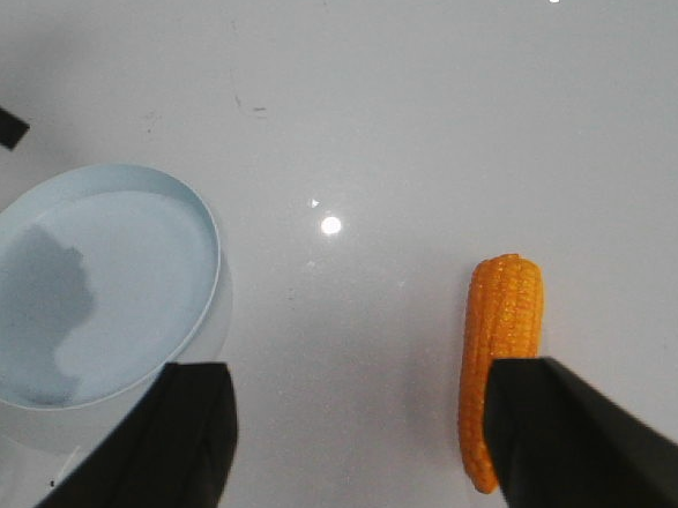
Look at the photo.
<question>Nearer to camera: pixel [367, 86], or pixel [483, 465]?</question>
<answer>Pixel [483, 465].</answer>
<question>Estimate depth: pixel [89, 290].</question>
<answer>40.8 centimeters.</answer>
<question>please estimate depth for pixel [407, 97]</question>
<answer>46.8 centimeters.</answer>
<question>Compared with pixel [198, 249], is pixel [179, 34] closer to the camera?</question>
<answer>Nope.</answer>
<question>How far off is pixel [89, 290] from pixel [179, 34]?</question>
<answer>26.0 centimeters.</answer>
